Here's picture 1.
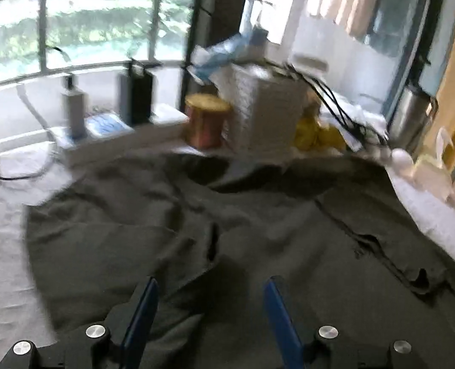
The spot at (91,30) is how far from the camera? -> Approximately 51.2 inches
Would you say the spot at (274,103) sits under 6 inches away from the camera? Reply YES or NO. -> NO
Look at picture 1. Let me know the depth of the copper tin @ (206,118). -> Approximately 13.1 inches
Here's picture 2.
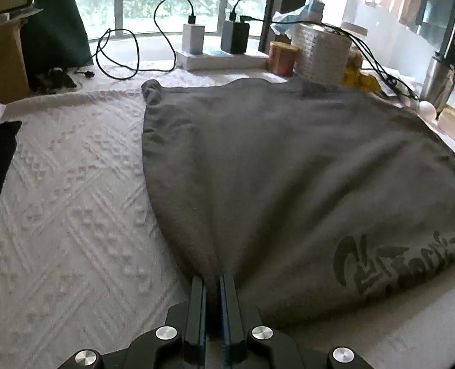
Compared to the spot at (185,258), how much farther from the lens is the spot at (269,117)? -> Approximately 5.3 inches
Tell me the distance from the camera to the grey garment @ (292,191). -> Approximately 7.6 inches
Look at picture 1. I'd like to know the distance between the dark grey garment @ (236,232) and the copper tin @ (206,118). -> Approximately 6.6 inches
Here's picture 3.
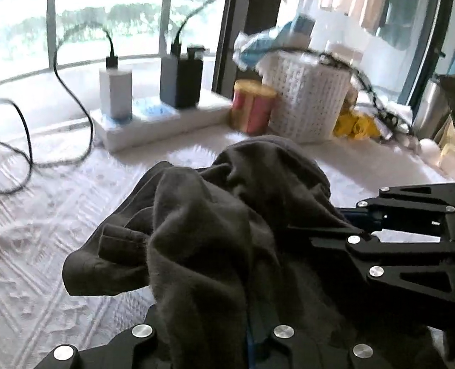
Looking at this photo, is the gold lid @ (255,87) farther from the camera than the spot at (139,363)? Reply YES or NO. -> YES
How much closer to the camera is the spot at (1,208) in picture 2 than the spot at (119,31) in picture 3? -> 48.4 inches
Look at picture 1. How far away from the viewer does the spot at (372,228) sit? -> Approximately 10.8 inches
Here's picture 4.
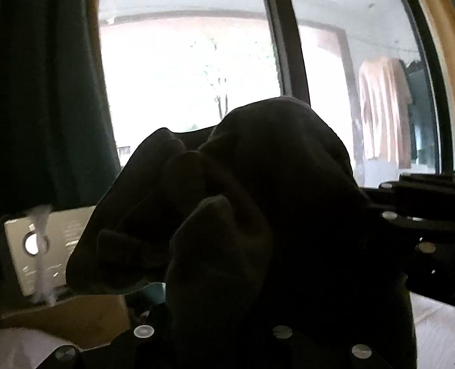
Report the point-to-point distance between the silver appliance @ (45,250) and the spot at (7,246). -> Approximately 3.2 inches
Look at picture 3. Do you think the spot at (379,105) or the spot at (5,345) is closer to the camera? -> The spot at (5,345)
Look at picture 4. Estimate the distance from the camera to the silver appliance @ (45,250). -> Approximately 15.8 inches
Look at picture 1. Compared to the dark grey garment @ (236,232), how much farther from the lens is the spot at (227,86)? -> Approximately 4.4 inches
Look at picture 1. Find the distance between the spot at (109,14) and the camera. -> Approximately 51.0 inches
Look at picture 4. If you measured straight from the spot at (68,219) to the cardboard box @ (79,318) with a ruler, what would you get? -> Approximately 8.3 inches
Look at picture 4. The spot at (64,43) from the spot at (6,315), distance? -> Approximately 21.6 inches
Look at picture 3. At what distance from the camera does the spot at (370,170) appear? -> Approximately 12.9 inches
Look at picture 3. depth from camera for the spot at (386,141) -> Approximately 16.8 inches
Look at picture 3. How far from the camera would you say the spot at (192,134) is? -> Approximately 12.6 inches
